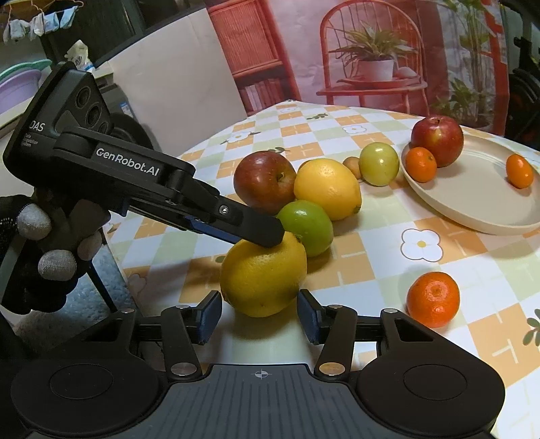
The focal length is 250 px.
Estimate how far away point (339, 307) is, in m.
0.097
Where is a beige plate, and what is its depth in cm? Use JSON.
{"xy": [471, 191], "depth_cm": 19.2}
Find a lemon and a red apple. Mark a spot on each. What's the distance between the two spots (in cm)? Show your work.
Lemon: at (259, 279), depth: about 14.6 cm
Red apple: at (439, 134), depth: about 20.1 cm
Offset across the image: about 23.4 cm
Depth offset = 20.1 - 14.6 = 5.5 cm
Total distance = sqrt(offset across the image^2 + depth offset^2) = sqrt(23.4^2 + 5.5^2) = 24.0 cm
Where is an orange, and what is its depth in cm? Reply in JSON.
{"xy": [434, 294], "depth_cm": 12.0}
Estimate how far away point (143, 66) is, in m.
0.971
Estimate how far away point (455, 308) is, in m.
0.113
